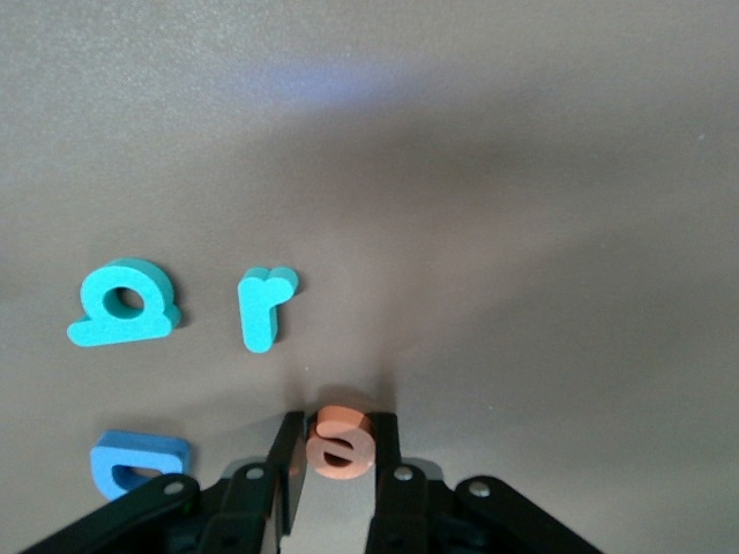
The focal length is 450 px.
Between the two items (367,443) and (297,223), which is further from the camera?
(367,443)

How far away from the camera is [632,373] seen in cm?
15.2

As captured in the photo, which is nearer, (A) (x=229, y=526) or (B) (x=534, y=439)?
(A) (x=229, y=526)

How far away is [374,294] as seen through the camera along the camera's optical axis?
0.139 m

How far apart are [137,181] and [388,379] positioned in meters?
0.098

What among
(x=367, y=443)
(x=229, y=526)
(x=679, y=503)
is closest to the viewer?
(x=229, y=526)

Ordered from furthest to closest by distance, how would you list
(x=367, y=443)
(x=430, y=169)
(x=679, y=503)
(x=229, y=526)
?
1. (x=679, y=503)
2. (x=367, y=443)
3. (x=430, y=169)
4. (x=229, y=526)

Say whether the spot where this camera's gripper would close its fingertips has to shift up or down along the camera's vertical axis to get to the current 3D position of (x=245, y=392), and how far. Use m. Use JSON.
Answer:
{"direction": "up", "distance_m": 0.021}

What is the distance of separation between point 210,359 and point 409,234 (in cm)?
7.7

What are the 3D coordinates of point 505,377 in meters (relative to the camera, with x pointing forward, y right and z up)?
(0.152, 0.045, -0.034)

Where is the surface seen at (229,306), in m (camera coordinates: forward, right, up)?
(0.140, -0.045, -0.009)

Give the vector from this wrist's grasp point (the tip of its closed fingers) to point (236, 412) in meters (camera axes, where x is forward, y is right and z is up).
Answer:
(-0.008, -0.037, 0.013)

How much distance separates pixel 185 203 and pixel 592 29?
11.8 centimetres

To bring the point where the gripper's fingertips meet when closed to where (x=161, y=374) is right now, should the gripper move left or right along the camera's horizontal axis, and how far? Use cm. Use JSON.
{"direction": "left", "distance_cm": 6.0}

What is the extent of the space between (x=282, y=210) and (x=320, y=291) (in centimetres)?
2.7

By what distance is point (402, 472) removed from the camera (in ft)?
0.383

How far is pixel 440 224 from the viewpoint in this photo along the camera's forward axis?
13.1 centimetres

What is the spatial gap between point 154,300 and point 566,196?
124 millimetres

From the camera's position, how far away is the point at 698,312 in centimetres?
14.4

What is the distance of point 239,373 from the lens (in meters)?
0.149

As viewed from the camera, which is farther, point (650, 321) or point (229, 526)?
point (650, 321)

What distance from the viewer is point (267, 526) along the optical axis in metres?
0.093

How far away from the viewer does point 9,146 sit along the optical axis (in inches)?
4.74

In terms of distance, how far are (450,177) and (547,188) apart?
0.028 m

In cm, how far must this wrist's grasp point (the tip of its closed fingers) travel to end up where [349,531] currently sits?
4.5

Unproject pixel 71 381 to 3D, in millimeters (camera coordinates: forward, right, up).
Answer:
(149, -102, -35)

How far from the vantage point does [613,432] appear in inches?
6.37
